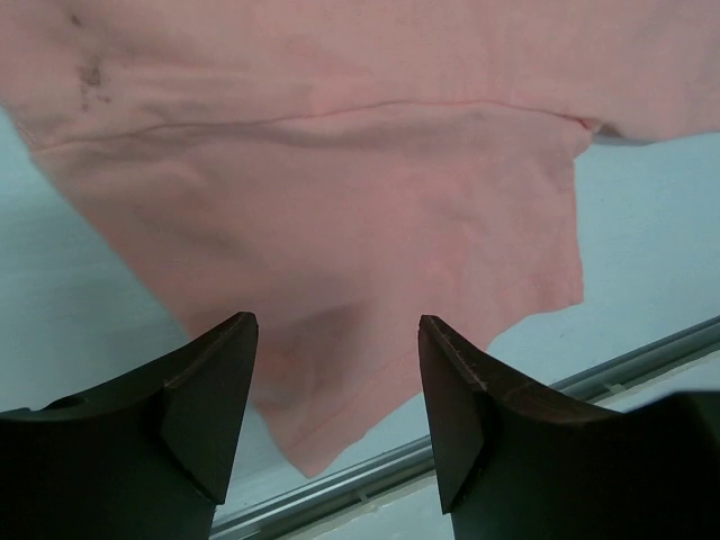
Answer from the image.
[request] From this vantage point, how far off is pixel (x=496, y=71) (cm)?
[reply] About 17.7 centimeters.
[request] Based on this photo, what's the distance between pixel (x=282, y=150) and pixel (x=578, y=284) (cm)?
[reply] Just about 18.9 centimeters.
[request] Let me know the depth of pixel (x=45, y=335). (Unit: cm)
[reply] 14.5 centimeters or so.
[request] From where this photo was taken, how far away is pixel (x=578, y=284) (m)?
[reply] Around 0.252 meters.
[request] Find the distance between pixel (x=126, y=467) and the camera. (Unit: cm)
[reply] Maybe 6.7 centimeters.
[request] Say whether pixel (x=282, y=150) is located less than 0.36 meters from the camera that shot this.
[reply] yes
